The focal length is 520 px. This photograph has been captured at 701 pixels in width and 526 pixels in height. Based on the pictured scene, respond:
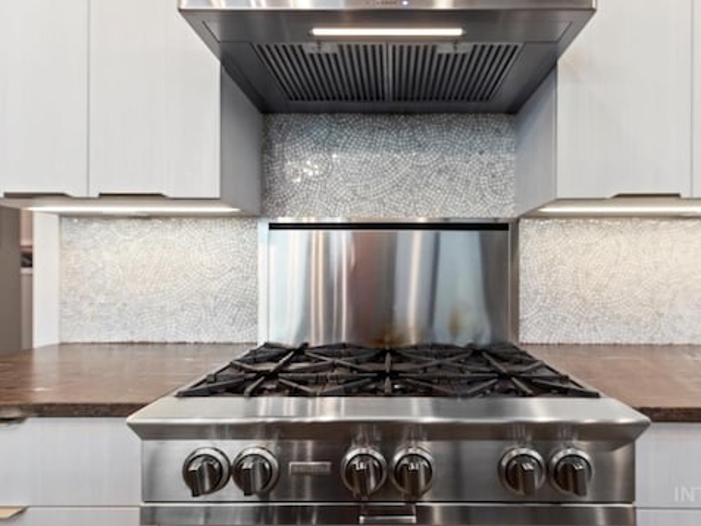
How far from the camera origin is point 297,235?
1.69 m

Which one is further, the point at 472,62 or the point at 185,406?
the point at 472,62

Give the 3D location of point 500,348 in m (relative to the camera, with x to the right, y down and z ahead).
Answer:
(0.45, 0.25, 1.53)

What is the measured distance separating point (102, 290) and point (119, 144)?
0.57 meters

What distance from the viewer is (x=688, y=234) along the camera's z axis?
5.26ft

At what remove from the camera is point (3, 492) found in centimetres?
107

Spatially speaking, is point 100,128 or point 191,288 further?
point 191,288

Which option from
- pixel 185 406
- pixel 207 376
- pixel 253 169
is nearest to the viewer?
pixel 185 406

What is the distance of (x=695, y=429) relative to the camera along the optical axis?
0.95m

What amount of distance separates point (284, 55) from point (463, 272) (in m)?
0.84

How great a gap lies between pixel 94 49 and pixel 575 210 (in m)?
1.38

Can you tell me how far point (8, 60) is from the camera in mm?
1396

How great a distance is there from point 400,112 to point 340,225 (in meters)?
0.42

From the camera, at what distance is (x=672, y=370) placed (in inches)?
48.7

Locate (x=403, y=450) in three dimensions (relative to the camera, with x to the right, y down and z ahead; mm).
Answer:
(96, 336, 936)

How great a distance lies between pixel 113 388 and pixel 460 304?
3.31 feet

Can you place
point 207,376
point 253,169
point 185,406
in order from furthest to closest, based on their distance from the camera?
1. point 253,169
2. point 207,376
3. point 185,406

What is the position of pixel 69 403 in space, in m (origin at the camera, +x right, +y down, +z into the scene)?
(-0.54, 0.27, 1.05)

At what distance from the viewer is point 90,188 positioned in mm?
1396

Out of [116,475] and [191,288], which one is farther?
[191,288]

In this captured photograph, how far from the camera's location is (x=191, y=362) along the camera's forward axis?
4.72 ft

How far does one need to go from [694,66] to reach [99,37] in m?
1.51

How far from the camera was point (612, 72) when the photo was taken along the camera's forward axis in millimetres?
1286
